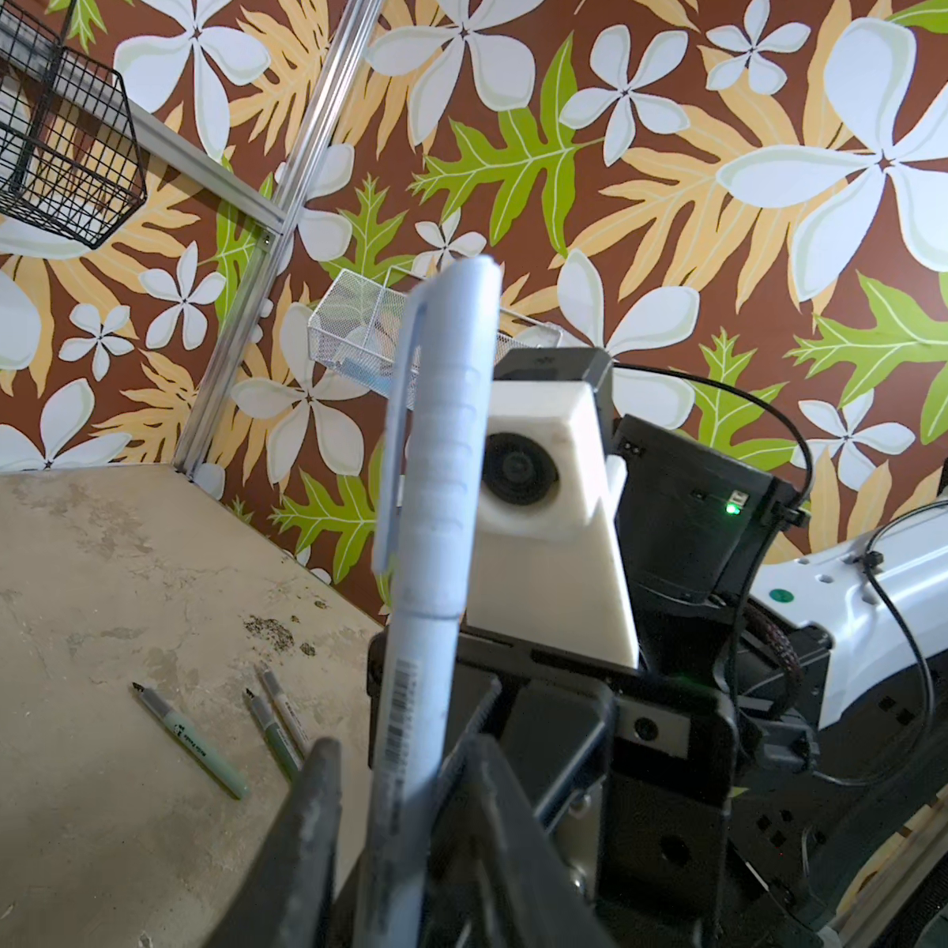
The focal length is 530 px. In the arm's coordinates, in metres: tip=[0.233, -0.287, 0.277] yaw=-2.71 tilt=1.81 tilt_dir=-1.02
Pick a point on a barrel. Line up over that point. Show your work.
Barrel: pixel (406, 721)
Going straight down, the gripper lands at: (397, 775)
Offset right in the picture: about -0.004 m
Offset up in the picture: about -0.002 m
Picture right, in the arm's axes = (cos(yaw), sin(yaw)) = (cos(-2.71), sin(-2.71)) = (-0.908, -0.418)
Picture up, in the arm's axes = (-sin(yaw), cos(yaw)) = (0.418, -0.908)
Move = offset right * picture right + offset up * picture up = -0.004 * (-0.908, -0.418) + (-0.002) * (0.418, -0.908) = (0.003, 0.003) m
Goal = tip + move = (0.233, -0.287) + (0.003, 0.003) = (0.236, -0.284) m
Length of the move = sqrt(0.003^2 + 0.003^2) = 0.004 m
Lined up to begin with (within 0.02 m)? 0.004 < 0.02, so yes
